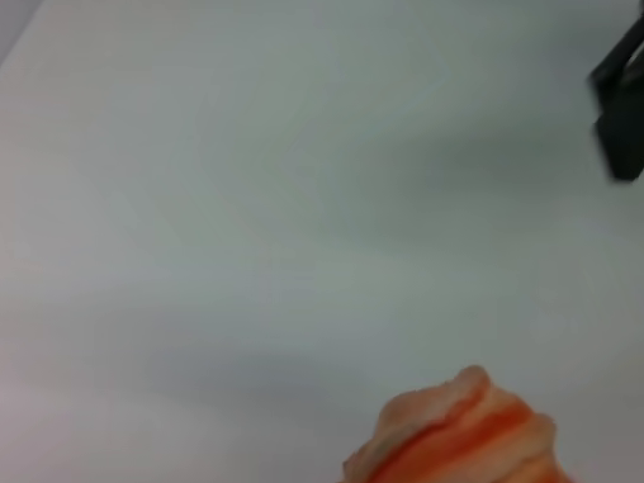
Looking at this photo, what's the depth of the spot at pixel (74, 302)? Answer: Somewhere near 38.2 cm.
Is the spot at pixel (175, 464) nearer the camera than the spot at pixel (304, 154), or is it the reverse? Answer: The spot at pixel (175, 464) is the nearer one.
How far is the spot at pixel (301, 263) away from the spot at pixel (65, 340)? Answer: roughly 11.9 cm
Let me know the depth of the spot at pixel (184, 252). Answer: 39.9 cm or so.
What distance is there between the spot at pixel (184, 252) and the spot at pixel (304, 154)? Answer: Roughly 9.4 cm in a straight line.
